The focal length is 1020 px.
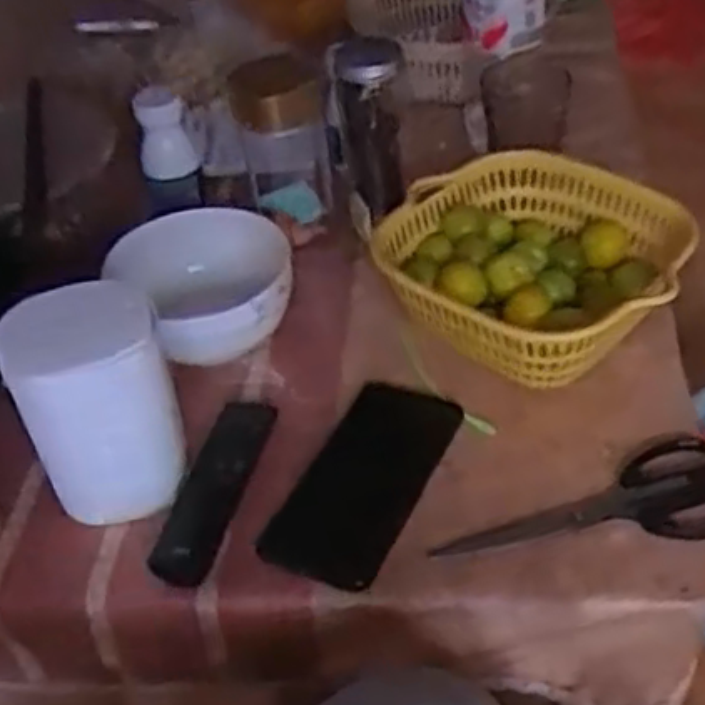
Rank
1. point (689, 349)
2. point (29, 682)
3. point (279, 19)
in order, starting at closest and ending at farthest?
point (29, 682) < point (279, 19) < point (689, 349)

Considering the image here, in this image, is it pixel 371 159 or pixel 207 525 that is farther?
pixel 371 159

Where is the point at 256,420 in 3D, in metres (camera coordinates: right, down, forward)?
(-0.065, 0.047, 0.702)

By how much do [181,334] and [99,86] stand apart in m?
0.414

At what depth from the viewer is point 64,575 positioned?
0.620 meters

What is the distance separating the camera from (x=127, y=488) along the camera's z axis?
2.059 ft

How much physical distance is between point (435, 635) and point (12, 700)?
297 millimetres

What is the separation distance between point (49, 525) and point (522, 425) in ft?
1.054

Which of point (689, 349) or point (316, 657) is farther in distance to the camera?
point (689, 349)

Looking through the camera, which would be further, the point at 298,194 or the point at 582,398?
the point at 298,194

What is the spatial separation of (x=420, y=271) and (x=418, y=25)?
1.500 ft

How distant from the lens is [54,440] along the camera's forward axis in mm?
610

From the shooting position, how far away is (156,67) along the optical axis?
1.055 metres

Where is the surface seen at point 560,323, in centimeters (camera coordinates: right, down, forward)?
(13.7, -1.9, 66.7)

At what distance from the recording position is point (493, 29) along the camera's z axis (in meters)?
0.846

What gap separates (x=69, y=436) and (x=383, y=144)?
40.2 centimetres

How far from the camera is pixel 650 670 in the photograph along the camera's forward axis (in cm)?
60.7

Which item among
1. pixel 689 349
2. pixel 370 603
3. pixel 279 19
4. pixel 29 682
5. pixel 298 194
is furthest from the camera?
pixel 689 349

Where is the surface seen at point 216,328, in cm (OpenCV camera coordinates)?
(-9.5, -1.6, 72.2)

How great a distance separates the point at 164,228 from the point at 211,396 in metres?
0.140

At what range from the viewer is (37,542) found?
25.11 inches

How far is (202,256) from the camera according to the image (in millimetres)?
791

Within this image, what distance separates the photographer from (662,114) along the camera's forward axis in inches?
69.89
